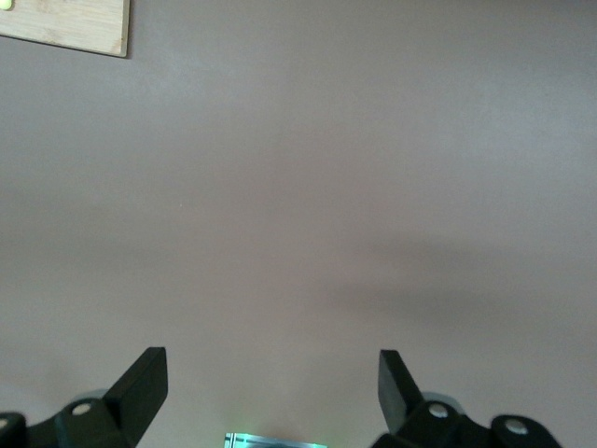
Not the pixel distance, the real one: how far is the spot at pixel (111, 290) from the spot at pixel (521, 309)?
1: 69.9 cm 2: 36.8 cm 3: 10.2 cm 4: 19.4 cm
1

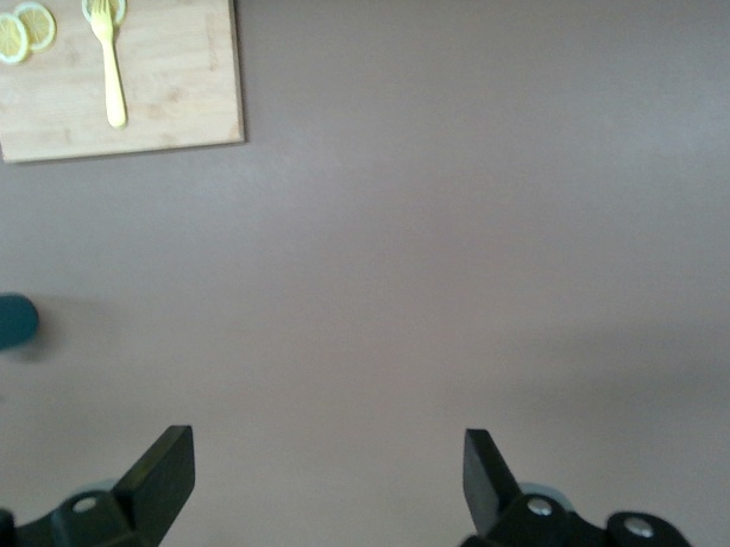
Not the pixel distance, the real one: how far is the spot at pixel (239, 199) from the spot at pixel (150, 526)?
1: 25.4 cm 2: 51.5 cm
2

